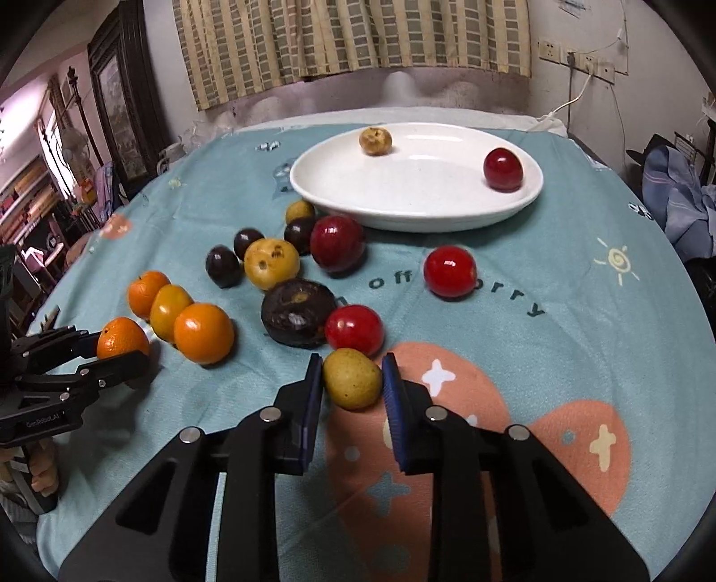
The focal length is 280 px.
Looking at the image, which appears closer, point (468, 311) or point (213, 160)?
point (468, 311)

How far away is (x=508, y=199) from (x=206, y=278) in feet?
0.92

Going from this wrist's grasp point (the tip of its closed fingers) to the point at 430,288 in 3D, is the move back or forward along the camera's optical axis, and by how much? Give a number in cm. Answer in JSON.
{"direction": "forward", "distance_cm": 3.1}

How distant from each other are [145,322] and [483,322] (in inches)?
10.32

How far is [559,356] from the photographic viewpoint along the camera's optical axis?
0.369 feet

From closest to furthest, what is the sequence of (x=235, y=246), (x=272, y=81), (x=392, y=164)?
(x=235, y=246) → (x=392, y=164) → (x=272, y=81)

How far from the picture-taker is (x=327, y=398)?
0.13 m

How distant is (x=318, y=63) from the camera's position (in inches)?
27.79

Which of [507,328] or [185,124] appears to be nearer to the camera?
[507,328]

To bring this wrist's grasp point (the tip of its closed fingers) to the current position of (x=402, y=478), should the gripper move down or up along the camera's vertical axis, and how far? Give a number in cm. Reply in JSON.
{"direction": "down", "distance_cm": 4.3}

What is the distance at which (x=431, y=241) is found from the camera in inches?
7.60

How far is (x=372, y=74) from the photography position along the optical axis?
808 mm

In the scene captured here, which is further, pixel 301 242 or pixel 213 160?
pixel 213 160

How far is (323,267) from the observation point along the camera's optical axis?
0.18m

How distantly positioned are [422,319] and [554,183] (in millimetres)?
220

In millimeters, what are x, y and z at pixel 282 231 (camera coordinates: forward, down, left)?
(237, -55, 65)

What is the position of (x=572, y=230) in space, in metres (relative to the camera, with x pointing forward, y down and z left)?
(0.167, -0.050, -0.176)

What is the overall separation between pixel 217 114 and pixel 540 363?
62.04 inches

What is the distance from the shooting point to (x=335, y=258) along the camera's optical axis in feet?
0.58

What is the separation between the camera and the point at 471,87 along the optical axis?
735 millimetres

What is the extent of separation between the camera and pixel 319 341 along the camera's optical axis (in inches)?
5.83

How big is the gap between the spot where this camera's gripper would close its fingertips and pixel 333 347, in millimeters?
16

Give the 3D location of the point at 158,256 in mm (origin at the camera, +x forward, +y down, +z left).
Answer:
(256, -41, 226)

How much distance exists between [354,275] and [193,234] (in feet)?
0.69

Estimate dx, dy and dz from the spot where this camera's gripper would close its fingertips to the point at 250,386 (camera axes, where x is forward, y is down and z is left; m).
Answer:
(0.008, 0.015, 0.058)

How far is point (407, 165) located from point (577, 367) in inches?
10.58

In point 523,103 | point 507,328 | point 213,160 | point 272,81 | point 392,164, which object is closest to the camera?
point 507,328
